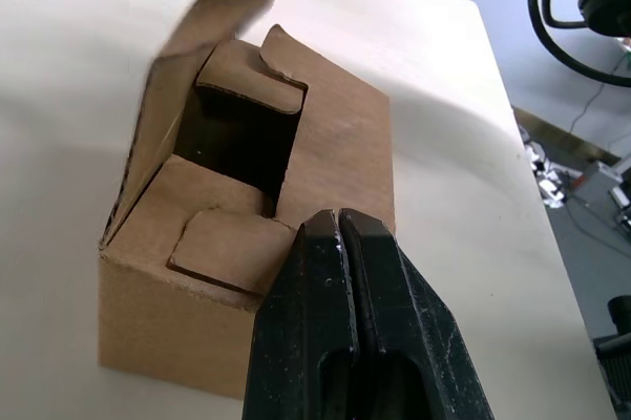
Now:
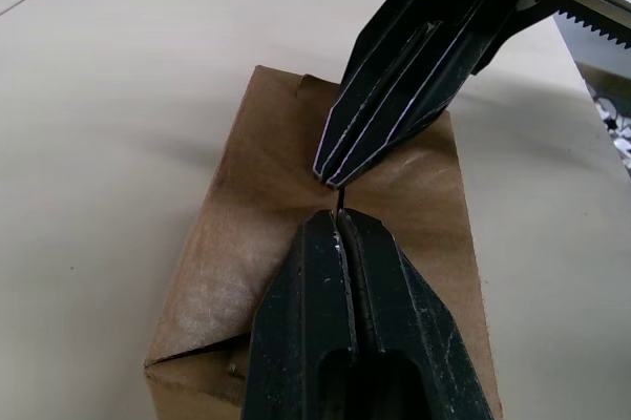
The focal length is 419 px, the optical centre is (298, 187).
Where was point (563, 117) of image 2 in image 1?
[491, 136]
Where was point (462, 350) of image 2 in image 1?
on the gripper
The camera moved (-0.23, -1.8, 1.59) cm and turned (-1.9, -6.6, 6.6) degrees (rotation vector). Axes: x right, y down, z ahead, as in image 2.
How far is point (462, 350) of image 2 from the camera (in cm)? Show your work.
In image 1: it moves with the camera, so can't triangulate
Depth: about 6.0 cm
